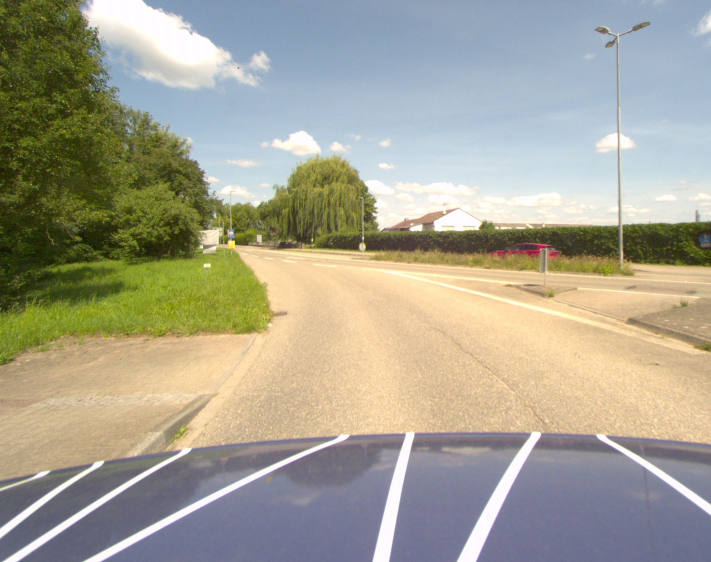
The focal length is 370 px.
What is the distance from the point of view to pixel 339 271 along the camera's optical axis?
787 inches

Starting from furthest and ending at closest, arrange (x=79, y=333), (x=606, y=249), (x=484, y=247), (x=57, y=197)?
(x=484, y=247) → (x=606, y=249) → (x=57, y=197) → (x=79, y=333)

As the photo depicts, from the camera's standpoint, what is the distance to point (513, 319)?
777 cm

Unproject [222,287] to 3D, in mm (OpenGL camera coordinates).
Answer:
(-4298, -152, -13344)

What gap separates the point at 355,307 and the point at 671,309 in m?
7.70

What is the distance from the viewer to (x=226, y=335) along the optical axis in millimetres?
7268

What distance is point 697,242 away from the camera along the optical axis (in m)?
18.0

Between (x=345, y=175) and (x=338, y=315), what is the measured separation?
189 feet

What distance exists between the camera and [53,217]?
10.4 m

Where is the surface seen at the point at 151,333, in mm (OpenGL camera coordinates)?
(-3396, -853, -7098)

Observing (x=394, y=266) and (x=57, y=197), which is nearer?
(x=57, y=197)

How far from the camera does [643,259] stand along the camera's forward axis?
20020 mm

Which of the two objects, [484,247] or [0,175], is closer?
[0,175]

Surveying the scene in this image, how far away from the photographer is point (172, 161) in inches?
1708

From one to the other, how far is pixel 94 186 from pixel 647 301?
634 inches

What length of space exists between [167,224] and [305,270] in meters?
17.0

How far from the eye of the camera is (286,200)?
63553mm

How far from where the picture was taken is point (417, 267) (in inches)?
838

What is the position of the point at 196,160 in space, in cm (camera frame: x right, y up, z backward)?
(-1814, 1422, -4595)

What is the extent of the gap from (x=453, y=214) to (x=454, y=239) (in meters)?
41.8

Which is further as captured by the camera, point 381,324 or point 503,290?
point 503,290

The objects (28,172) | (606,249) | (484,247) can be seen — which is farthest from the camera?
(484,247)

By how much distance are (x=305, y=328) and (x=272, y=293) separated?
18.1 feet
